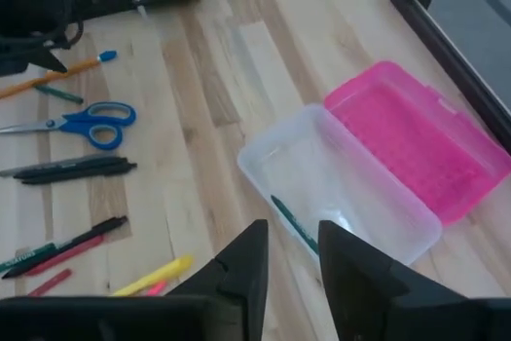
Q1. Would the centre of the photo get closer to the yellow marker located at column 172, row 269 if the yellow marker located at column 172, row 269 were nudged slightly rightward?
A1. Yes.

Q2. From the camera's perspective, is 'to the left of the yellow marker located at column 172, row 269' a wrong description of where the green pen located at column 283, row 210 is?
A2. Yes.

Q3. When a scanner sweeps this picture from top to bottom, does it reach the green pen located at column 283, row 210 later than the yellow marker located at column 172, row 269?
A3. No.

